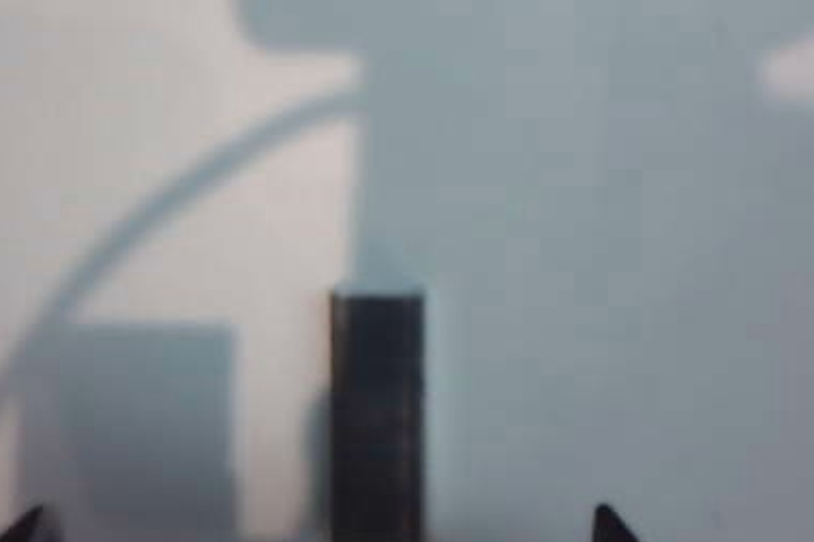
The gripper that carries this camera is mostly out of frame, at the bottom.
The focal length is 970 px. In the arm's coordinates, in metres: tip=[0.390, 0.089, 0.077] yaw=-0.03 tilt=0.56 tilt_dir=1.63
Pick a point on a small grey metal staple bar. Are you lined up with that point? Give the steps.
Small grey metal staple bar: pixel (375, 416)
Going straight down, the gripper lands at: (366, 425)
Offset right in the image ≈ 0.001 m
Offset up in the image ≈ 0.001 m
Image right, in the arm's axes = (cos(yaw), sin(yaw)) = (cos(-0.03), sin(-0.03)) = (1.000, -0.030)
Image up, in the arm's axes = (-sin(yaw), cos(yaw)) = (0.030, 1.000)
Move = offset right · image right + offset up · image up = 0.001 · (1.000, -0.030) + 0.001 · (0.030, 1.000) = (0.001, 0.001) m
New position = tip + move = (0.390, 0.089) + (0.001, 0.001) = (0.391, 0.090) m
Distance to move = √(0.001² + 0.001²) = 0.001 m
Lined up (within 0.02 m)? 0.001 < 0.02, so yes
